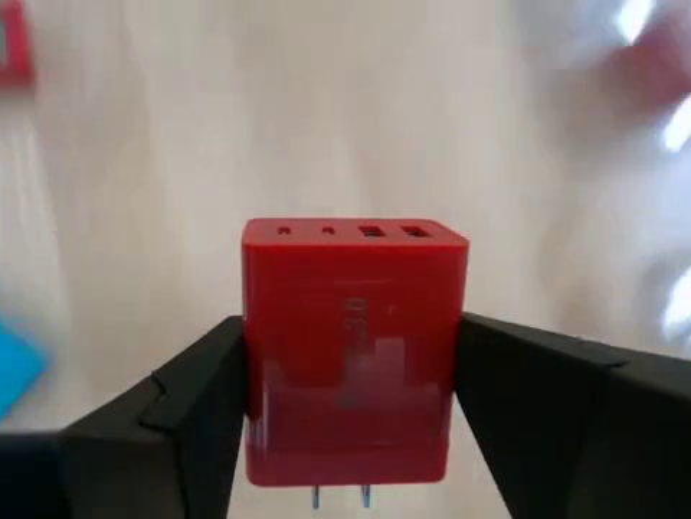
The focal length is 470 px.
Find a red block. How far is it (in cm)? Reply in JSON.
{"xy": [353, 359], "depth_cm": 9.3}
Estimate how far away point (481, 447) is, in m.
0.089
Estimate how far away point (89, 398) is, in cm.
19.0
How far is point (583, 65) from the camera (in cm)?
30.3
